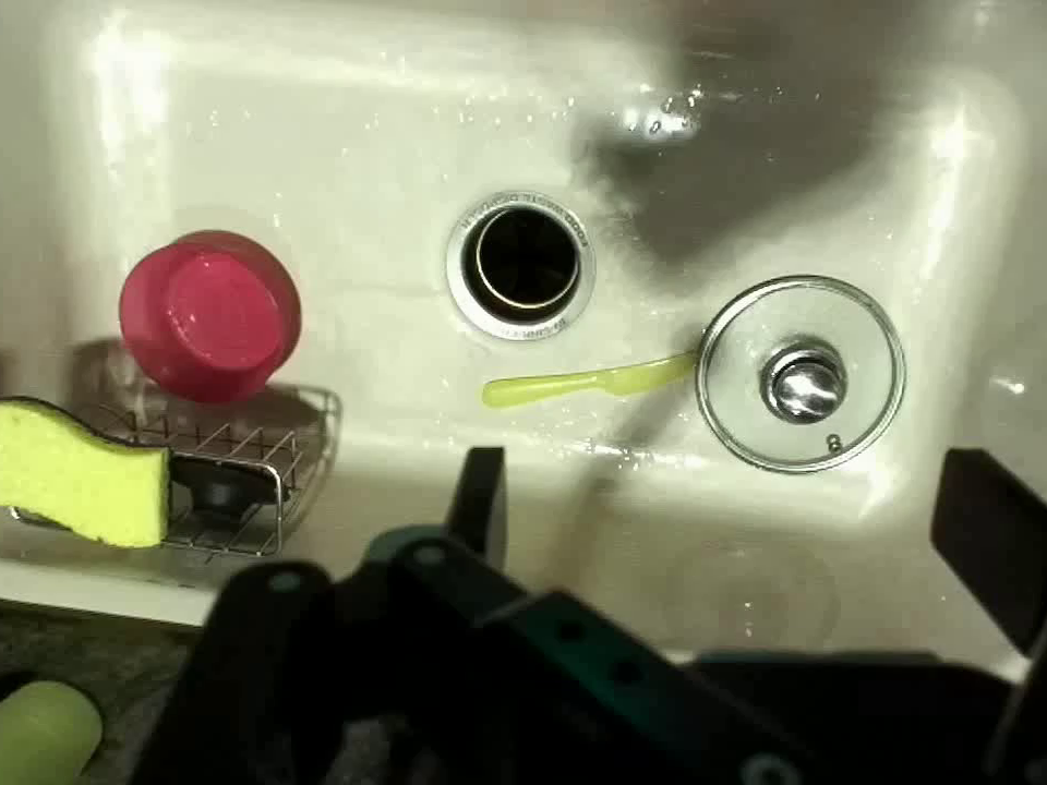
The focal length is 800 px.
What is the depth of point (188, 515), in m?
0.531
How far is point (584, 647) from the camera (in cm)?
8.9
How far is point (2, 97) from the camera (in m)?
0.509
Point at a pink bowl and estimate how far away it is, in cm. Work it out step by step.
Pixel: (209, 301)
Edge pixels: (142, 260), (275, 369)
Size in the image = √((275 − 142)² + (369 − 260)²) = 172 px
Physical size ≈ 12.2 cm
Depth = focal length × physical size ÷ size in the image = 800 × 12.2 ÷ 172 = 56.7 cm
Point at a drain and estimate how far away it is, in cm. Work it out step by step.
Pixel: (520, 263)
Edge pixels: (446, 266), (593, 266)
Size in the image = 593 − 446 = 147 px
Physical size ≈ 11.1 cm
Depth = focal length × physical size ÷ size in the image = 800 × 11.1 ÷ 147 = 60.4 cm
